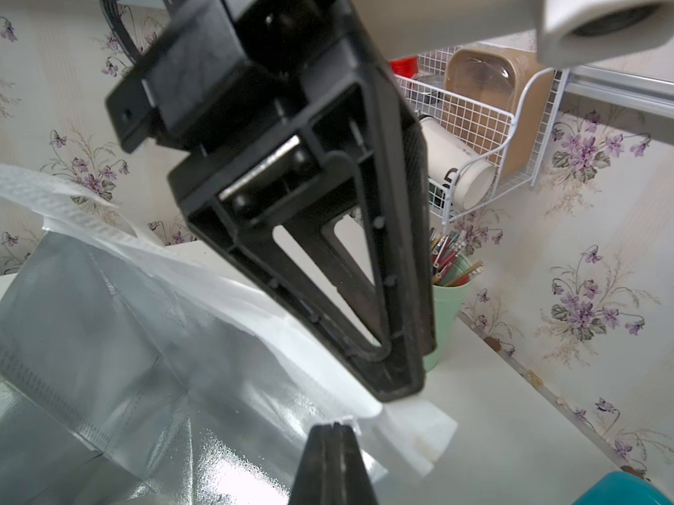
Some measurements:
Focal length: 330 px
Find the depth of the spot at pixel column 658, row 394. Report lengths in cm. Depth: 44.2 cm.
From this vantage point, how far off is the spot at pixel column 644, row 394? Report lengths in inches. Close to 17.9 in.
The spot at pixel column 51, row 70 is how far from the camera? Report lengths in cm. That's 47.3 cm.
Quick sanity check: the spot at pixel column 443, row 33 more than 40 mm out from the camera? yes
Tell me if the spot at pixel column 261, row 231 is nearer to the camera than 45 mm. no
